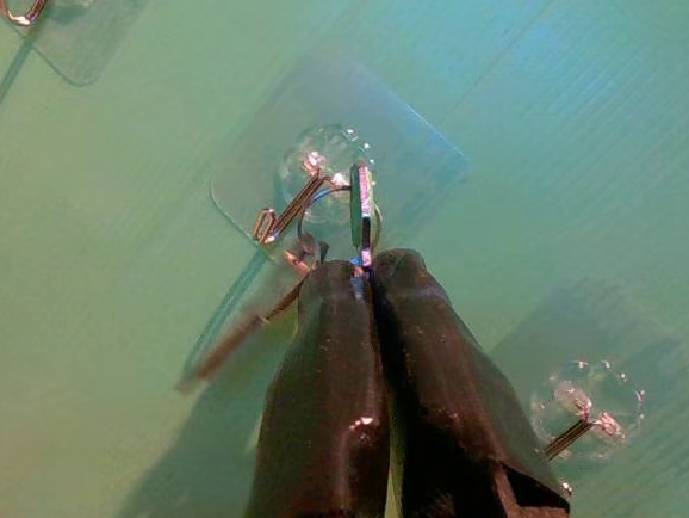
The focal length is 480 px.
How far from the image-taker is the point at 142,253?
0.526ft

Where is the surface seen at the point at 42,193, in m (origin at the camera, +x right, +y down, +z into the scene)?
(-0.108, -0.023, 0.168)

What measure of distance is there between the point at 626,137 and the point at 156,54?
14.0 cm

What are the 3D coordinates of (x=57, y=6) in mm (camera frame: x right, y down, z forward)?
(-97, -85, 159)

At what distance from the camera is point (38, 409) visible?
0.175 meters

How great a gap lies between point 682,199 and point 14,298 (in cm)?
21.4

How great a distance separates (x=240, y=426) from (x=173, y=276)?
0.176ft

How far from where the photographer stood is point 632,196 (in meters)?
0.126

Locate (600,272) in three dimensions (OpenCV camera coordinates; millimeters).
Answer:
(67, 4, 129)

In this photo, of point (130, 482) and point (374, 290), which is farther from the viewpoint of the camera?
point (130, 482)

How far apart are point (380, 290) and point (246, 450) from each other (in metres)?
0.097

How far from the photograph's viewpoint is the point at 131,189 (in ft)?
0.523

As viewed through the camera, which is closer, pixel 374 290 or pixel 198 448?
pixel 374 290

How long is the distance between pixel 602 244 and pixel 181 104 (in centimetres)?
13.0

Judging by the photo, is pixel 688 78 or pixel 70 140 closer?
pixel 688 78

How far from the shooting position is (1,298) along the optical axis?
0.175 meters

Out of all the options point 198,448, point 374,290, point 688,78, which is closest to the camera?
point 374,290

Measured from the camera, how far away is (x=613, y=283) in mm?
128

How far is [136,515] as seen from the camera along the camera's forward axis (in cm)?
16.9

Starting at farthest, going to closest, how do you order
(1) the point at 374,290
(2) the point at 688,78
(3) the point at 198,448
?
(3) the point at 198,448
(2) the point at 688,78
(1) the point at 374,290

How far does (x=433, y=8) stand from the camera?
13.3 centimetres

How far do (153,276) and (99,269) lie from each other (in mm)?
22

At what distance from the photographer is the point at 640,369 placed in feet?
0.424
